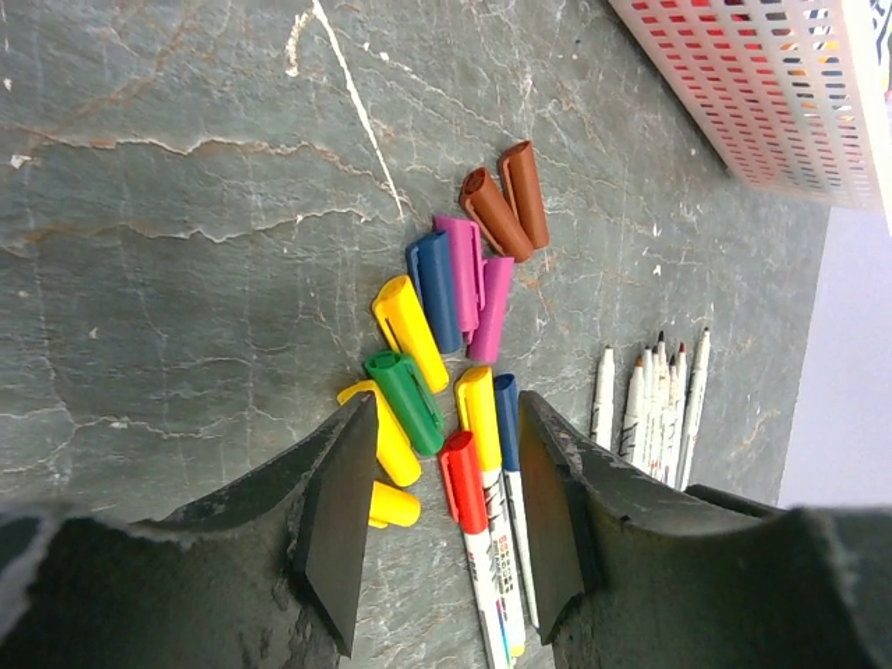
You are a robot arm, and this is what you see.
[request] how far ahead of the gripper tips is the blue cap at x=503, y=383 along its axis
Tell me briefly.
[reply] Something like 43 mm.
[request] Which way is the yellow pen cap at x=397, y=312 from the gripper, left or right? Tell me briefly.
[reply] Left, I think.
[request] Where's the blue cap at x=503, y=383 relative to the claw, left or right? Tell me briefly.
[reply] Right, I think.
